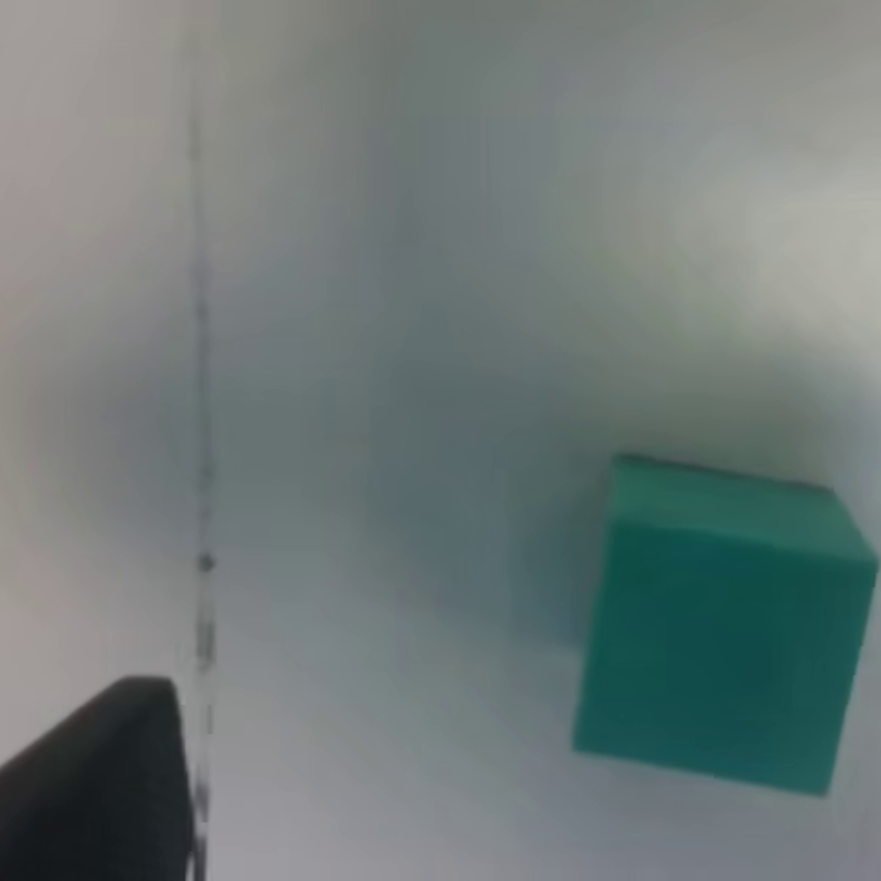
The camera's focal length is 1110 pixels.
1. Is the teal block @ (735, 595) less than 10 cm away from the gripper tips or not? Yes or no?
yes
